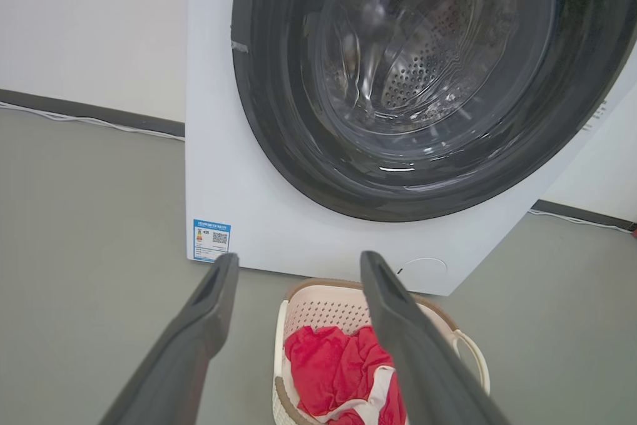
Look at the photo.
In the real world, how wide is the blue-bordered label at (211,232)?
7.4 centimetres
Camera distance of the laundry basket at (325,302)?
57.7 centimetres
I'm trying to figure out if the washer at (392,116) or the blue-bordered label at (211,232) is closer to the camera. Which?
the washer
